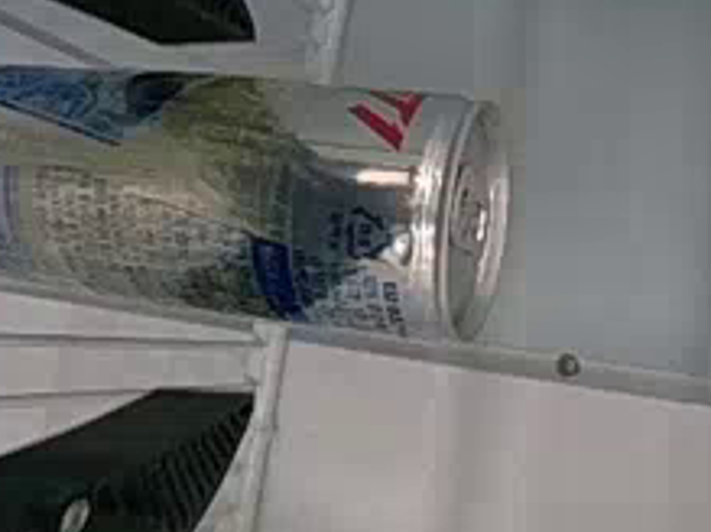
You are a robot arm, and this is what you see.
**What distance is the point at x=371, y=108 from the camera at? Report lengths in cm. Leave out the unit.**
13.7

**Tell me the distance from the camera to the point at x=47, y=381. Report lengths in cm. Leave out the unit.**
38.4

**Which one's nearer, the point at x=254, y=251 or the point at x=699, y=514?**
point at x=254, y=251

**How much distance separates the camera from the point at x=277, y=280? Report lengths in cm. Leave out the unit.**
14.1

